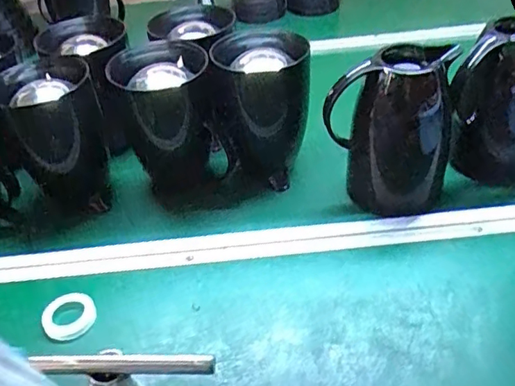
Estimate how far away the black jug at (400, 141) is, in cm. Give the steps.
Edges: (391, 44), (391, 217)
Actual size ≈ 22.2 cm
Size in pixels = 217 − 44 = 173 px
Focal length ≈ 540 px
Depth = focal length × actual size / size in pixels = 540 × 22.2 / 173 = 69.3 cm
